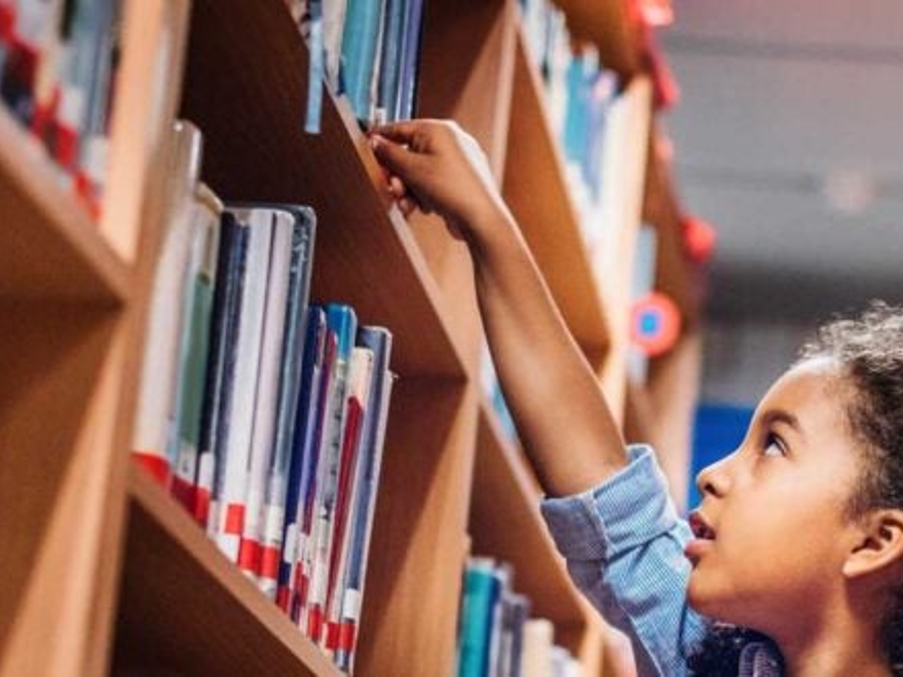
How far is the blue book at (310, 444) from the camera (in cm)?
189.6
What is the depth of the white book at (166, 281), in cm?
153.3
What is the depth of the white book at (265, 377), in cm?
177.9
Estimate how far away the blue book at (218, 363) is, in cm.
168.6
